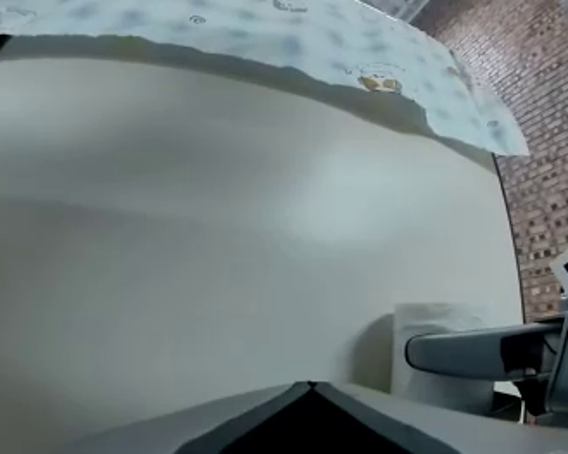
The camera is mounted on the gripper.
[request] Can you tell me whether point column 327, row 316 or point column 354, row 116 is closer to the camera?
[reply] point column 327, row 316
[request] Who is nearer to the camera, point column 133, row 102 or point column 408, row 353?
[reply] point column 408, row 353
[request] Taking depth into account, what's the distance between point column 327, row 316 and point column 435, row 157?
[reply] ~0.308 m
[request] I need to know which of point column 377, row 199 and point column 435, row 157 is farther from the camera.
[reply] point column 435, row 157
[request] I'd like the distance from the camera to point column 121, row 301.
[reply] ~0.192 m
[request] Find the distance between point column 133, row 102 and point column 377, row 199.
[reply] ~0.295 m
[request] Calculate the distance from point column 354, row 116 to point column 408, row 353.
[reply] ~0.302 m
